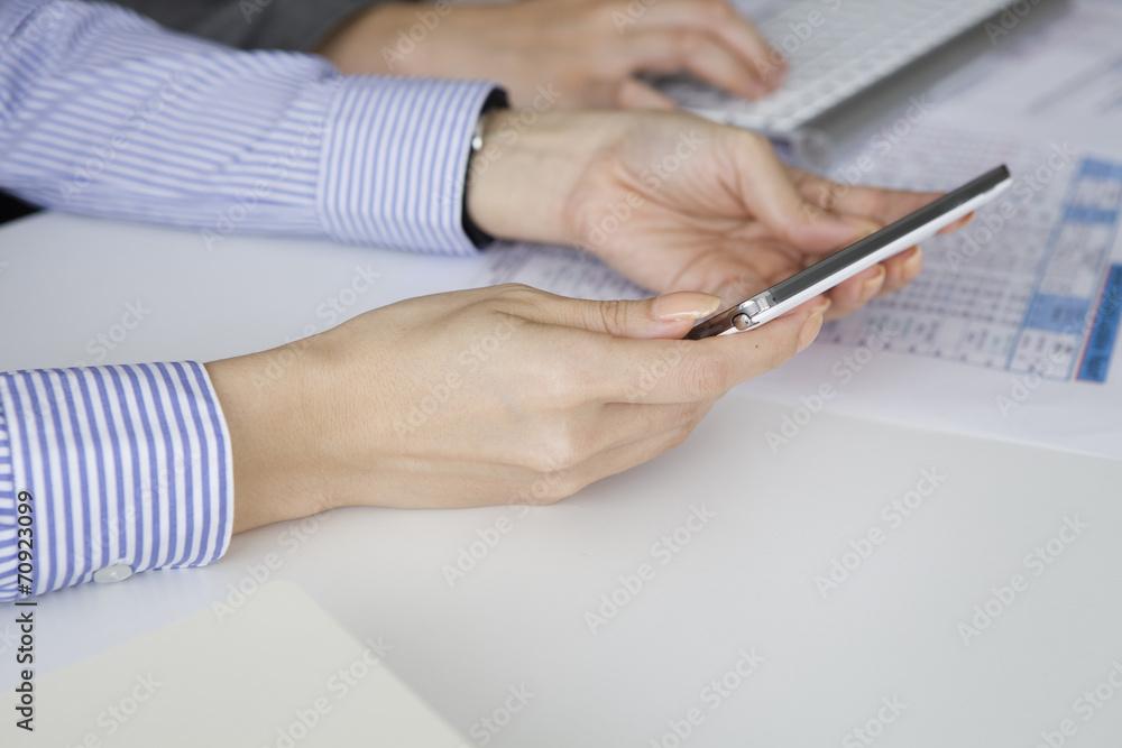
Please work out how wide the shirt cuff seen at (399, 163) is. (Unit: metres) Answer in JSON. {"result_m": 0.076}
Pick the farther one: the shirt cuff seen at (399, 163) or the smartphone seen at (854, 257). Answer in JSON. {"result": "shirt cuff"}
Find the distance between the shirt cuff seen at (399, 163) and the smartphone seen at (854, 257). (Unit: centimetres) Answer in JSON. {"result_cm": 23.6}
